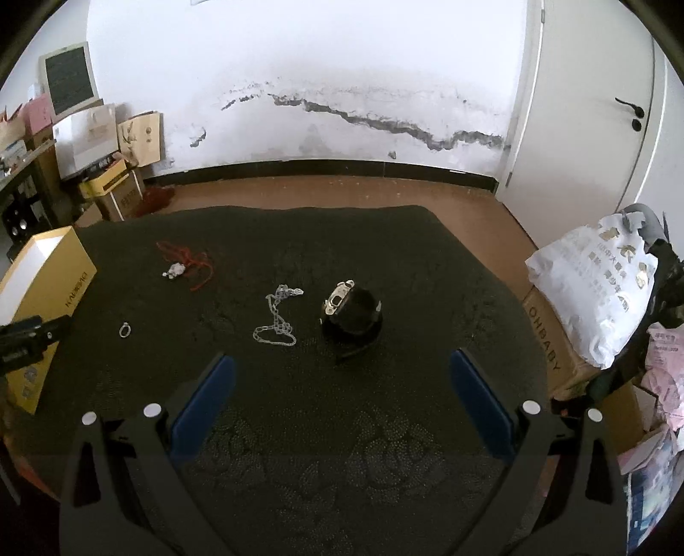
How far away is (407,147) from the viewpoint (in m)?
1.424

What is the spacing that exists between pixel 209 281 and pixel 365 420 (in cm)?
26.7

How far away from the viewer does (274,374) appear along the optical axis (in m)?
0.249

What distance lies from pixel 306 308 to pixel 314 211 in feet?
0.695

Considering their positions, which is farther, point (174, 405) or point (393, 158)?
point (393, 158)

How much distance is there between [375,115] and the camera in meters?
1.283

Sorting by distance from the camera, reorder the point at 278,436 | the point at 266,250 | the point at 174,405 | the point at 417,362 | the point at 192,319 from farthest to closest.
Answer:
the point at 266,250 > the point at 192,319 > the point at 417,362 > the point at 278,436 > the point at 174,405

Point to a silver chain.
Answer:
[276, 319]

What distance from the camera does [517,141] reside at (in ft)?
3.891

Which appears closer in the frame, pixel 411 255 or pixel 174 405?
pixel 174 405

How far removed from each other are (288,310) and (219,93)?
5.016 ft

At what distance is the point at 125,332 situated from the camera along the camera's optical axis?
259mm

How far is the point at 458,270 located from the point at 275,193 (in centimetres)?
126.3

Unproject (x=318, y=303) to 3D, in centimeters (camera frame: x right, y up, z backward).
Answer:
(-3.0, -2.7, -31.4)

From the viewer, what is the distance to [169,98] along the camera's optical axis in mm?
1048

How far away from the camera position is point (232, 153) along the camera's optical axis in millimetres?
1405

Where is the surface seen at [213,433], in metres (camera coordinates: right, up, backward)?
(-0.124, -0.147, -0.197)

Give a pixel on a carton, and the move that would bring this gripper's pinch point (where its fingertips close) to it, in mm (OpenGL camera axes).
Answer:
(550, 341), offset (636, -149, -476)

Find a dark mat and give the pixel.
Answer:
(385,257)

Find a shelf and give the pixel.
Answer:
(24,170)

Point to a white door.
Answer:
[599,107]

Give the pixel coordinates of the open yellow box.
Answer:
(43, 278)

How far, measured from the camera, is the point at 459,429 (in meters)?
0.210
